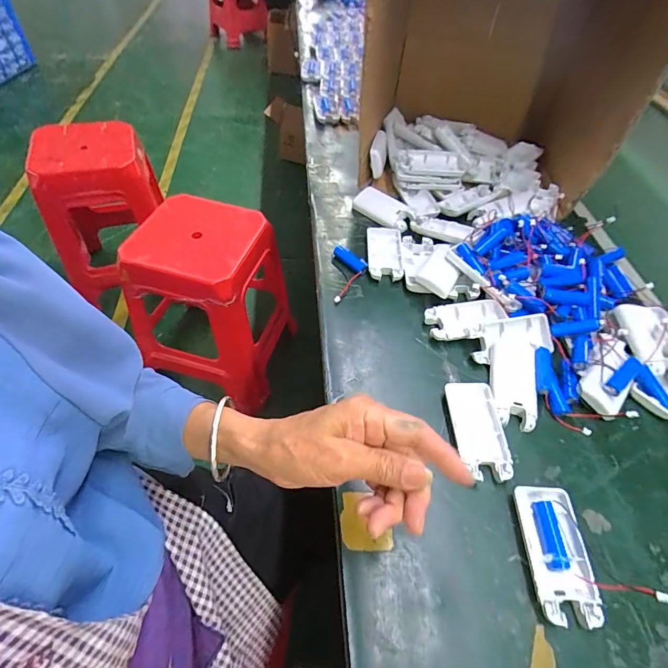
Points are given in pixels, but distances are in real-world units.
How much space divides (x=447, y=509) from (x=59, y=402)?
29.5 cm

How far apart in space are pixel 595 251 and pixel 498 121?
0.448 metres

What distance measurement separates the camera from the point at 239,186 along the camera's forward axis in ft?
6.763

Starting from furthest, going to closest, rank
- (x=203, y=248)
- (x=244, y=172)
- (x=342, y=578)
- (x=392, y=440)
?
(x=244, y=172) → (x=203, y=248) → (x=342, y=578) → (x=392, y=440)

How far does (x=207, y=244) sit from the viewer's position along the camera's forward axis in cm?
93.3

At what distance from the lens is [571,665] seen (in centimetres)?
27.3

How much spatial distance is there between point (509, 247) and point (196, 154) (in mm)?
2048

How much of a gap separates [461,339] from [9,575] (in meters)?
0.399

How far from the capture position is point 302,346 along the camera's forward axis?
4.567ft

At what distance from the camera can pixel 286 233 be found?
6.763 feet

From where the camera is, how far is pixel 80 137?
1127 mm

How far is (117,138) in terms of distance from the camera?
1143mm

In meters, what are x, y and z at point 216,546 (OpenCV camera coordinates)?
(-0.131, 0.237, 0.440)

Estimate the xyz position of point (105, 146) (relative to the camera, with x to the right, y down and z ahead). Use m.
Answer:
(-0.639, -0.525, 1.103)

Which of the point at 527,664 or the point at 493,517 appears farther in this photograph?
the point at 493,517

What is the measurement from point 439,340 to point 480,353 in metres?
0.044

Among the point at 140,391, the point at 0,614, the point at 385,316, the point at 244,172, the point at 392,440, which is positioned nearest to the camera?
the point at 0,614

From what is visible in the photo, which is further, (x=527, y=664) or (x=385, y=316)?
(x=385, y=316)

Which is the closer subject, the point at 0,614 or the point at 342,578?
the point at 0,614

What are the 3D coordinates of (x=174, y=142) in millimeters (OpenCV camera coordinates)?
(-854, -1028, 2113)

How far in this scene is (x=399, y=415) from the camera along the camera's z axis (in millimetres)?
266

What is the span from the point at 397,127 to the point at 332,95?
250 mm

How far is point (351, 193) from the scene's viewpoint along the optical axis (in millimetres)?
607
